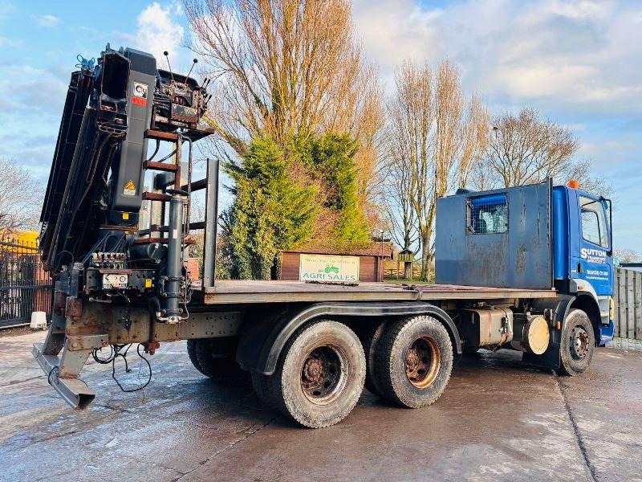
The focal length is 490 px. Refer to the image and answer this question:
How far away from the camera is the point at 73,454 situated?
13.3ft

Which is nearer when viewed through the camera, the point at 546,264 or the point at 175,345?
the point at 546,264

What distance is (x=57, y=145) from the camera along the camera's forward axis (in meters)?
4.93

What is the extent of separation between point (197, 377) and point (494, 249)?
497cm

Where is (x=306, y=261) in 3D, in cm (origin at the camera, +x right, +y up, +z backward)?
(-42, -61, -1457)

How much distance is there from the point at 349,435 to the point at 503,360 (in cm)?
490

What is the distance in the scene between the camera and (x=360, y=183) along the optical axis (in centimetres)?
2350

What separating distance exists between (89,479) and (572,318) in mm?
6676

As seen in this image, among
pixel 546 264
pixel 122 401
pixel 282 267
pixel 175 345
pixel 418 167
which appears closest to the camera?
pixel 122 401

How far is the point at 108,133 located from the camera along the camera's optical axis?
13.1 feet

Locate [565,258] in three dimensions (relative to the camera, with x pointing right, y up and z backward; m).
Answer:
(3.70, -0.26, -7.43)

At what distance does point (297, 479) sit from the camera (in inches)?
143

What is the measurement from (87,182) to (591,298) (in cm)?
736

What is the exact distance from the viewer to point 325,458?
158 inches

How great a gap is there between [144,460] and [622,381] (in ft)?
21.7

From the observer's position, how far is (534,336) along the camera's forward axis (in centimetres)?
696

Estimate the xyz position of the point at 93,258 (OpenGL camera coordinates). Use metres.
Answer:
(-1.80, -0.14, -3.88)

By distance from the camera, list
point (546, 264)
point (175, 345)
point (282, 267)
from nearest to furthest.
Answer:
point (546, 264) < point (175, 345) < point (282, 267)

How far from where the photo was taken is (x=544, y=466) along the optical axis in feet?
12.8

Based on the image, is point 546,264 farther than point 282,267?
No

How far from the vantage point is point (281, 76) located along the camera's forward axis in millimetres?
18672

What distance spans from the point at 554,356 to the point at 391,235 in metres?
24.1

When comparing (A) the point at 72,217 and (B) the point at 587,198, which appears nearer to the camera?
(A) the point at 72,217
